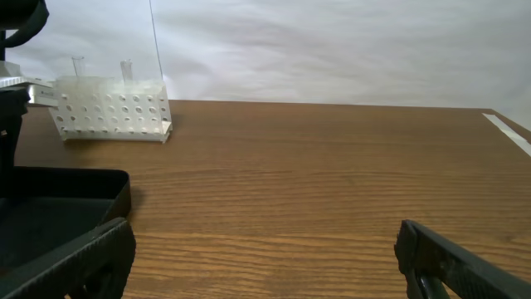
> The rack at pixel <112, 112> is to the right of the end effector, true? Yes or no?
No.
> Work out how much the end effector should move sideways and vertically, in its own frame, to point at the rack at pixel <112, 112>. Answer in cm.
25.7 cm to the left; 8.0 cm down.
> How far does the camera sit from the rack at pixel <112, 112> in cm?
44.6 cm.
